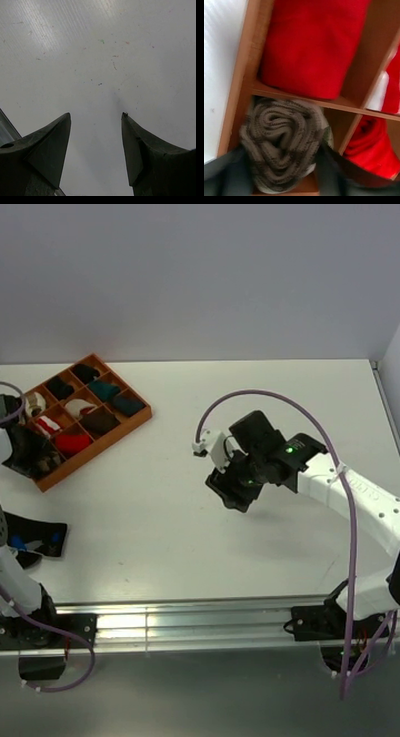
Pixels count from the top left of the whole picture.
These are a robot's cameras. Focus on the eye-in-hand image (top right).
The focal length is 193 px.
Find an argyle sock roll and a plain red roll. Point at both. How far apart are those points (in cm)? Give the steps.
Argyle sock roll: pixel (284, 140), depth ≈ 11.6 cm
Plain red roll: pixel (308, 42), depth ≈ 11.4 cm
Gap in the image plane ≈ 6.0 cm
Depth gap = 11.6 − 11.4 = 0.2 cm
Total distance = √(gap in the image plane² + depth gap²) = √(6.0² + 0.2²) = 6.0 cm
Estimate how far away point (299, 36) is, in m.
0.112
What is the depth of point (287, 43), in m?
0.113
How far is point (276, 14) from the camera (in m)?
0.110
